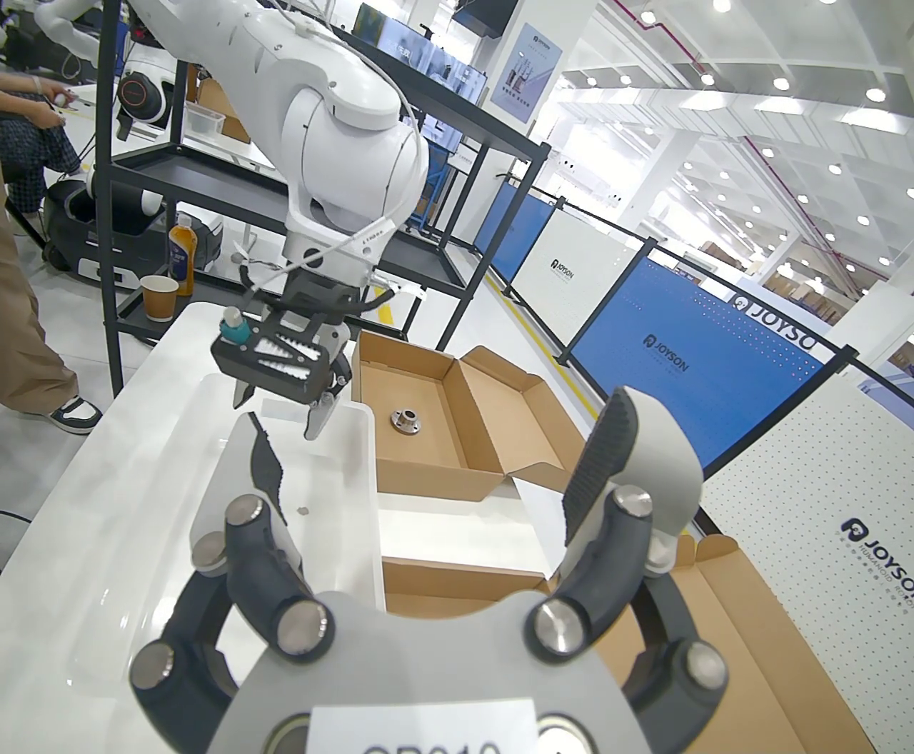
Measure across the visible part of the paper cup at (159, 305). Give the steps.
Actual span ≈ 10.1 cm
Edges: (159, 275), (159, 322)
Span in the image = 322 - 275 = 47 px
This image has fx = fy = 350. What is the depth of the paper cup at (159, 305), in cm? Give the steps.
Depth = focal length * actual span / span in the image = 350 * 10.1 / 47 = 75.2 cm
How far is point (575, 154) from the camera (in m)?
5.044
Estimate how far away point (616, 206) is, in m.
4.790
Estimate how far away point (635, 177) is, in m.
4.840
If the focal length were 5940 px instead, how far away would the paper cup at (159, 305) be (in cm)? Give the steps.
Depth = focal length * actual span / span in the image = 5940 * 10.1 / 47 = 1276.5 cm
